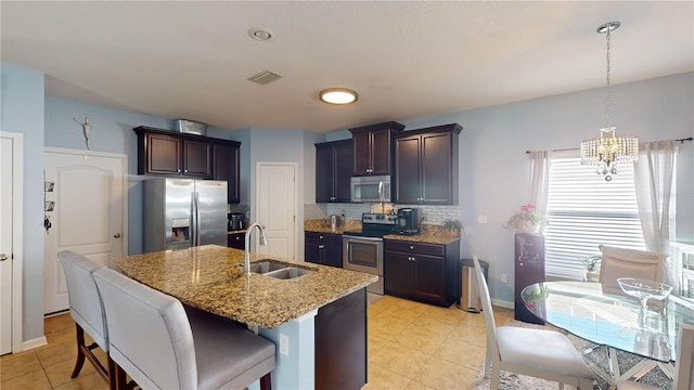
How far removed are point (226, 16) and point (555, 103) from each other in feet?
11.8

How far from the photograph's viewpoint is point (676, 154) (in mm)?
2867

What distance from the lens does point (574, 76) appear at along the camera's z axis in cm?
291

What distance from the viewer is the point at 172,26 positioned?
206cm

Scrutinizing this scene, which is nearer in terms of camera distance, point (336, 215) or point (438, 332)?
point (438, 332)

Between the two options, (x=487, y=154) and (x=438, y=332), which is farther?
(x=487, y=154)

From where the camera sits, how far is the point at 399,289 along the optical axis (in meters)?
4.04

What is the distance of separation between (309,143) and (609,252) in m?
4.34

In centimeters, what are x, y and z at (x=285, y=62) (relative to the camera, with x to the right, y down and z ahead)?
(-54, -117, 260)

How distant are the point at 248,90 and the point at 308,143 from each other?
212 centimetres

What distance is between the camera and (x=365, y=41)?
2.25m

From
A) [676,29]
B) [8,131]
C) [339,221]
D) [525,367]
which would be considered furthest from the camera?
[339,221]

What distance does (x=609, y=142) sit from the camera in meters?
2.23

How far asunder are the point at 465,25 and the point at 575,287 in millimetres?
2204

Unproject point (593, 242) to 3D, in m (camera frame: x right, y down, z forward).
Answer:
(2.78, 0.53, 3.33)

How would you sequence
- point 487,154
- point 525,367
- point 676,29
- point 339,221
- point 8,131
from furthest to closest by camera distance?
1. point 339,221
2. point 487,154
3. point 8,131
4. point 676,29
5. point 525,367

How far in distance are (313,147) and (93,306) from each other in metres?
4.07

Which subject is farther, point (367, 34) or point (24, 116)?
point (24, 116)

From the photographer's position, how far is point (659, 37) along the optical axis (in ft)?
7.24

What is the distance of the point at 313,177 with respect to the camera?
5465 millimetres

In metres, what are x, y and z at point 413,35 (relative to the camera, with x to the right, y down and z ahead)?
(0.49, -1.17, 2.16)

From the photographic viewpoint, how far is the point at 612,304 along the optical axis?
204 centimetres

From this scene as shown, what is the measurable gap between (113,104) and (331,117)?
282cm
